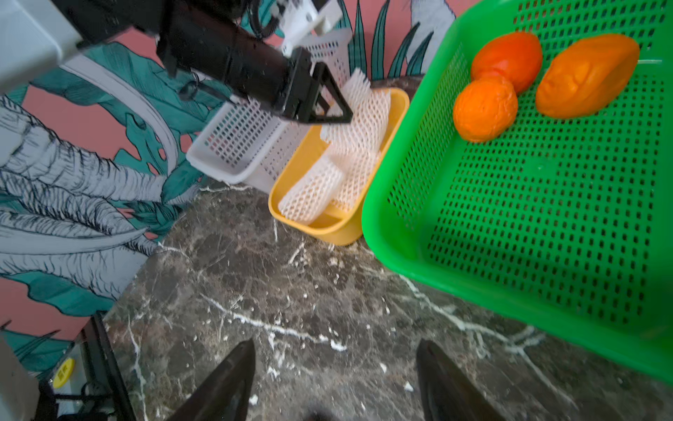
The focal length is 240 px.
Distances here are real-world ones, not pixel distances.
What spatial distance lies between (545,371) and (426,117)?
253 millimetres

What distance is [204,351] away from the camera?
1.209ft

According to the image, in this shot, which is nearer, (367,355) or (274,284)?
(367,355)

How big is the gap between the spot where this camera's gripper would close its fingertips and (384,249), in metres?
0.123

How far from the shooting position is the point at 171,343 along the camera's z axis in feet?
1.337

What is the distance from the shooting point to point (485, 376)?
212 millimetres

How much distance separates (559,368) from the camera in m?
0.194

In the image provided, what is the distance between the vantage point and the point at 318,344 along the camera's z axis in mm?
293

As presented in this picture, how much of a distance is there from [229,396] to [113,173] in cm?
68.2

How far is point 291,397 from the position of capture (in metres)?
0.278

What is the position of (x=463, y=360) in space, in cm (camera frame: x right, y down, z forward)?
(12.4, 12.7, 22.4)

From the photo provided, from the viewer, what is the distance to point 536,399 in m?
0.192

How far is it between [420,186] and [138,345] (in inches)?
22.16

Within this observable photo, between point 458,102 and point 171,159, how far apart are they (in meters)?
0.671

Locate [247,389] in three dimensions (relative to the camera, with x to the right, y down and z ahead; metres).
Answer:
(-0.032, 0.060, 0.087)

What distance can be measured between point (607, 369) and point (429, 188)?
208 millimetres

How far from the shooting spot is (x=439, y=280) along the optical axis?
174mm

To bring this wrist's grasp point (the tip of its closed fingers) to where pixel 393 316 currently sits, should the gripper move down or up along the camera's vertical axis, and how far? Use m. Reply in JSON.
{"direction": "down", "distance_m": 0.056}

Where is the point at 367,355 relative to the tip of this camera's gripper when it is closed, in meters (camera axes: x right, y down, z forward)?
(0.037, 0.094, 0.167)

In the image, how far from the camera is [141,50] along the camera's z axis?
530mm

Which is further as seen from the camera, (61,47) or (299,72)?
(299,72)

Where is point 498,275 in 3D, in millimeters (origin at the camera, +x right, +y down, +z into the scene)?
(169, 56, 240)

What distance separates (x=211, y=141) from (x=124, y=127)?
20.3cm

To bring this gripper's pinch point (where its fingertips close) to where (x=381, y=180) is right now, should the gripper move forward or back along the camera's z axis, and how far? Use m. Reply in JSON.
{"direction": "forward", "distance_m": 0.150}

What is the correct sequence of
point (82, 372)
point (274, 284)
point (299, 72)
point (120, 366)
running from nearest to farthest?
point (299, 72) → point (274, 284) → point (120, 366) → point (82, 372)

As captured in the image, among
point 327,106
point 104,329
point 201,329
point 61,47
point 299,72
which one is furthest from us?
point 104,329

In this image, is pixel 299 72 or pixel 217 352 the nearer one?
pixel 299 72
